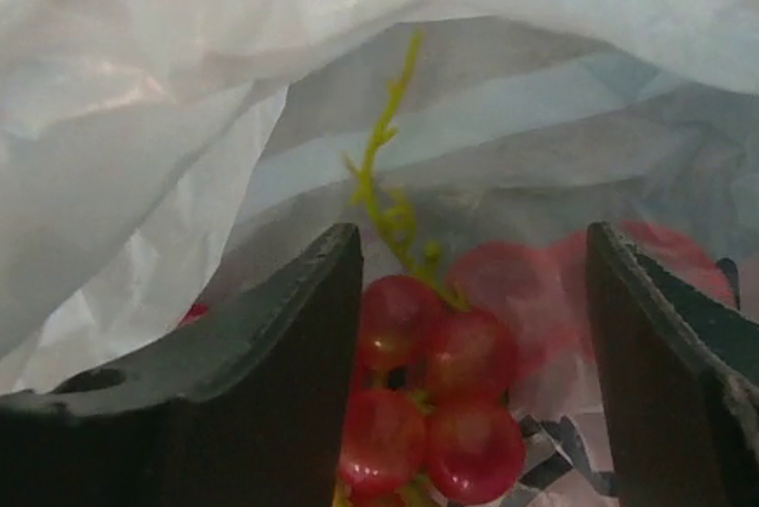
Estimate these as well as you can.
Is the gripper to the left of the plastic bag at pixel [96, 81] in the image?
No.
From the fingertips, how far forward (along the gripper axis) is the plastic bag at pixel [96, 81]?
Looks like 2.3 centimeters.
